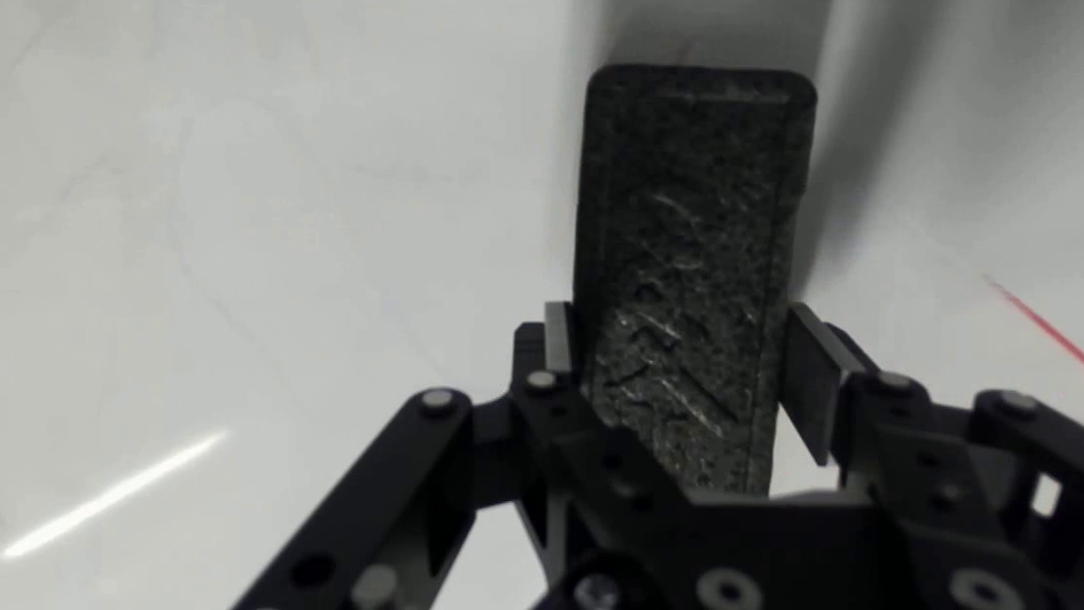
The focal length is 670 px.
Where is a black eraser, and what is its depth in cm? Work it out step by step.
Pixel: (693, 201)
Endpoints: (575, 261), (786, 286)
Apparent span = sqrt((786 - 575)**2 + (286 - 261)**2) = 212 px
True span ~ 4.9 cm
Distance from the camera = focal length * true span / apparent span = 670 * 4.9 / 212 = 15.5 cm
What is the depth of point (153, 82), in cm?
22.0
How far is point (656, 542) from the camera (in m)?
0.080
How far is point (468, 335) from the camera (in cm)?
21.7
